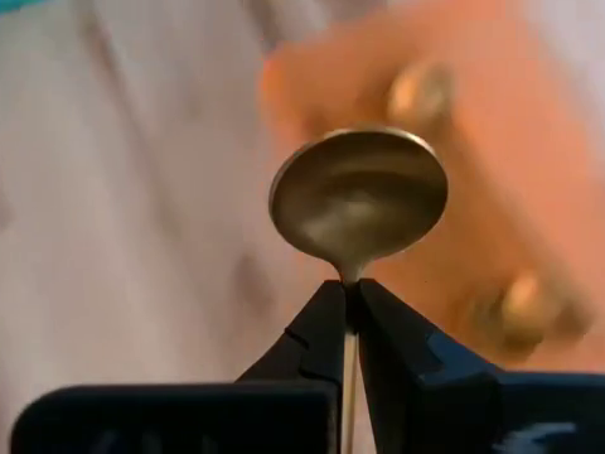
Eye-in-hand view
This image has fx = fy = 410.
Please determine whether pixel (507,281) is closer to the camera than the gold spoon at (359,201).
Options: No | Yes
No
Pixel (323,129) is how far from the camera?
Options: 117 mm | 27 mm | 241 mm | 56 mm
241 mm
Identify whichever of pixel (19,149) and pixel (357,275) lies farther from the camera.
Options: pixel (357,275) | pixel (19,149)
pixel (19,149)
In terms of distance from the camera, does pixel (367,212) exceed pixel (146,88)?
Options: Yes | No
No
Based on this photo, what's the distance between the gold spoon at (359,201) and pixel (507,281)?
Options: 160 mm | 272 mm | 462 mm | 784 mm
160 mm
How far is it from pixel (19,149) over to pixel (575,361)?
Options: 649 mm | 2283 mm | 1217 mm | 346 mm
346 mm
